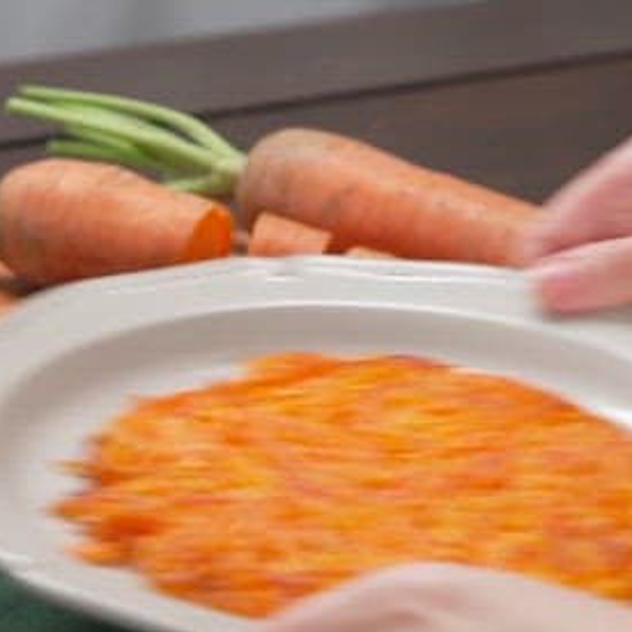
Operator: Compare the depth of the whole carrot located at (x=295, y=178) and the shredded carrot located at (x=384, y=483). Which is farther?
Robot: whole carrot
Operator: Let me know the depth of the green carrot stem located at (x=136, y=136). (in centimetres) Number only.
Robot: 130.1
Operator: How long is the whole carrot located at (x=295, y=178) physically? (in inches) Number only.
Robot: 6.8
